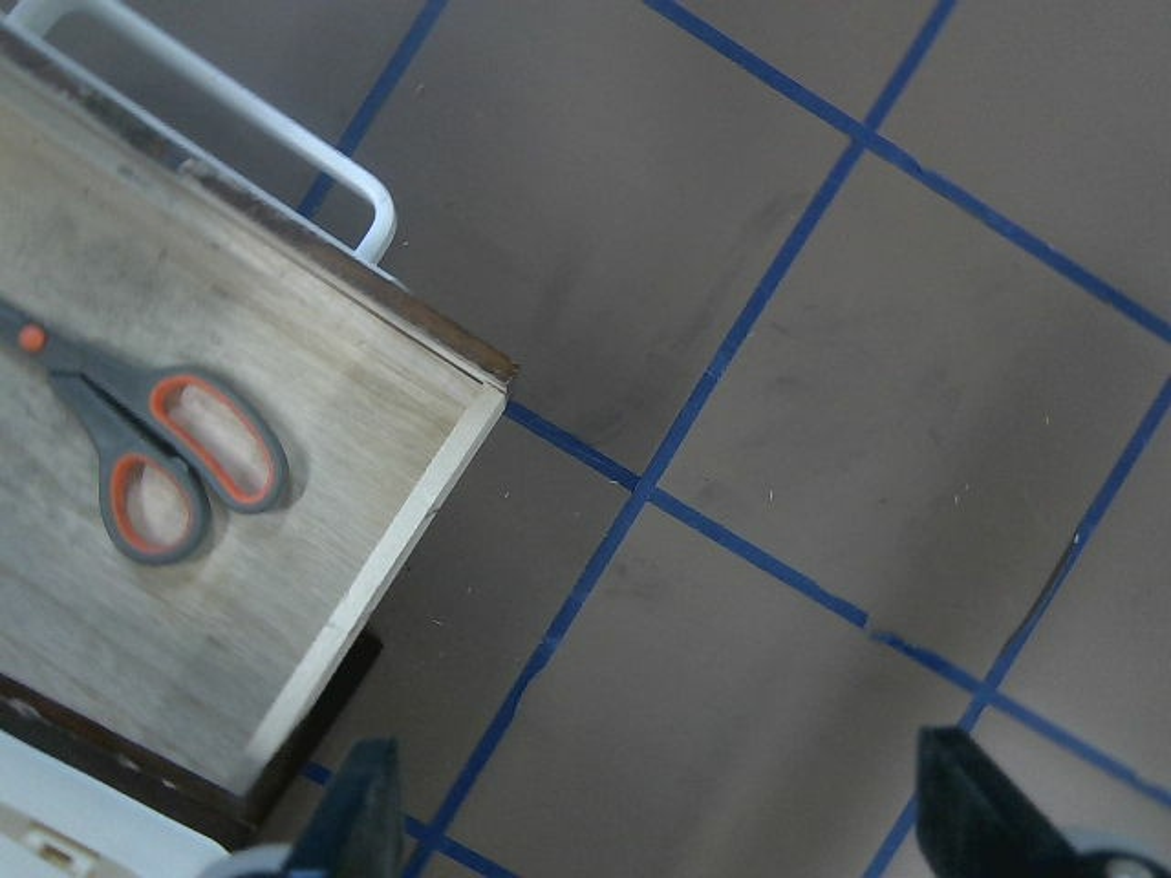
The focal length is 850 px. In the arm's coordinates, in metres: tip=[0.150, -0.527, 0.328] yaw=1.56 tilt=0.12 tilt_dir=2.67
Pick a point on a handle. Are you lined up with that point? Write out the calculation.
Handle: pixel (180, 55)
Going straight down, the gripper lands at: (584, 546)
Offset right in the image ≈ -0.158 m
Offset up in the image ≈ 0.213 m
Image right, in the arm's axes = (cos(yaw), sin(yaw)) = (cos(1.56), sin(1.56)) = (0.011, 1.000)
Image up, in the arm's axes = (-sin(yaw), cos(yaw)) = (-1.000, 0.011)
Move = offset right × image right + offset up × image up = -0.158 × (0.011, 1.000) + 0.213 × (-1.000, 0.011) = (-0.215, -0.156) m
Goal = tip + move = (0.150, -0.527) + (-0.215, -0.156) = (-0.065, -0.683) m
Distance to move = √((-0.215)² + (-0.156)²) = 0.266 m
Lined up (within 0.02 m)? 0.266 ≥ 0.02, so no
